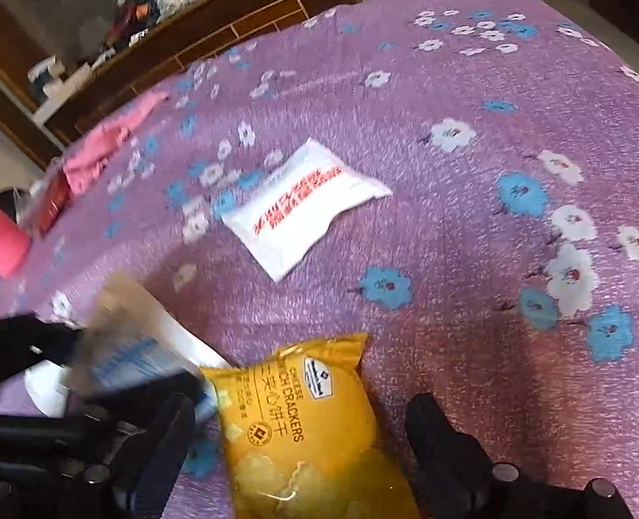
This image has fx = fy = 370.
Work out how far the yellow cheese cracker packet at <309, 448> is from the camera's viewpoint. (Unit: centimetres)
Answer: 10.1 centimeters
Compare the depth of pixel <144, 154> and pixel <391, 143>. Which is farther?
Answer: Pixel <144, 154>
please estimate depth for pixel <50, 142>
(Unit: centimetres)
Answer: 135.1 centimeters
